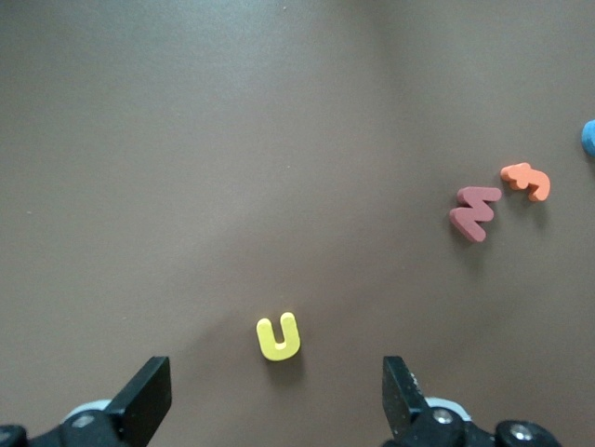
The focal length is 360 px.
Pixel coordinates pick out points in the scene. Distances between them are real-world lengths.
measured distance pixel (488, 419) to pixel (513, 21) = 25.9 cm
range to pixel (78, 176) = 20.9 cm
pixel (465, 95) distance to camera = 23.3 cm
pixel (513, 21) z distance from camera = 23.8 cm
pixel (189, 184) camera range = 21.5 cm
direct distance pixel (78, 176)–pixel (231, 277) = 10.7 cm
